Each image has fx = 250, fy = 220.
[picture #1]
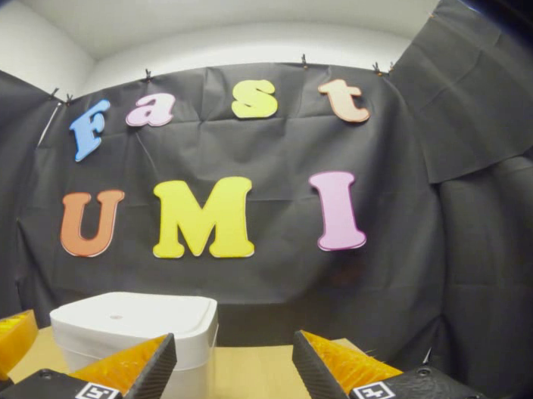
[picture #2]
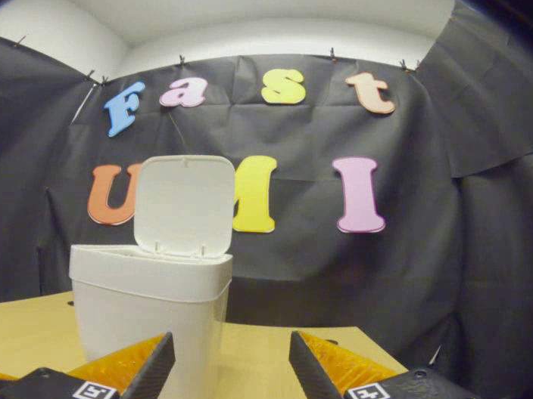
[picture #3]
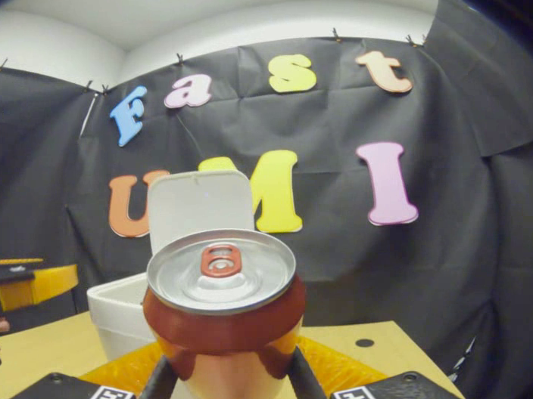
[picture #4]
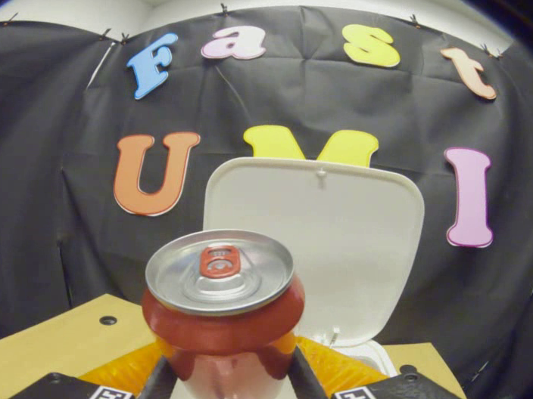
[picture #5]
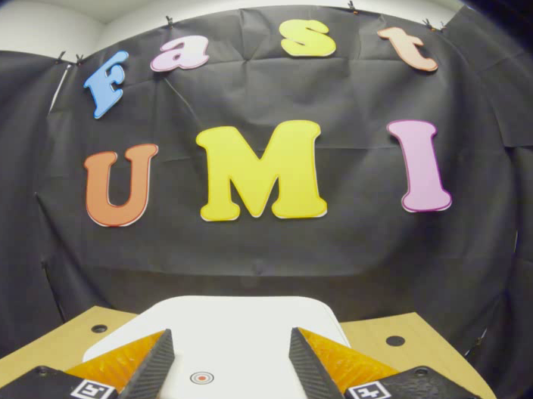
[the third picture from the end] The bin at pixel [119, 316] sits 18.7 cm from the camera.
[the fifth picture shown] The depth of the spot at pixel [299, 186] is 64.0 cm.
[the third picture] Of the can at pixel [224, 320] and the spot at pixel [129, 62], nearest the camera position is the can at pixel [224, 320].
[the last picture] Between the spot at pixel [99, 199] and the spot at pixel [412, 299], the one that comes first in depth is the spot at pixel [412, 299].
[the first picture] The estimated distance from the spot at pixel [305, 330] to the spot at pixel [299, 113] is 90.0 cm.
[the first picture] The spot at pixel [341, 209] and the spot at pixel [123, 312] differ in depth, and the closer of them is the spot at pixel [123, 312].
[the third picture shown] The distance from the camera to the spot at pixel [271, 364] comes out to 7.8 cm.
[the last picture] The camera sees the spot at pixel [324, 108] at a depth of 64.7 cm.
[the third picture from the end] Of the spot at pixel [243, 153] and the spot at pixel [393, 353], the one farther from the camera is the spot at pixel [243, 153].
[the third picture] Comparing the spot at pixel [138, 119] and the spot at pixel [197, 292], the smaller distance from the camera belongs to the spot at pixel [197, 292].
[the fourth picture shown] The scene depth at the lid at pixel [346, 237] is 19.3 cm.
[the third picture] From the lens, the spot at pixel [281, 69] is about 87.6 cm away.
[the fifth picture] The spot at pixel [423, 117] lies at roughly 57.1 cm from the camera.
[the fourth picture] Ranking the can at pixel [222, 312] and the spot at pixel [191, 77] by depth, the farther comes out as the spot at pixel [191, 77].
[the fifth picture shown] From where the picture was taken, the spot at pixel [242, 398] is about 8.7 cm away.
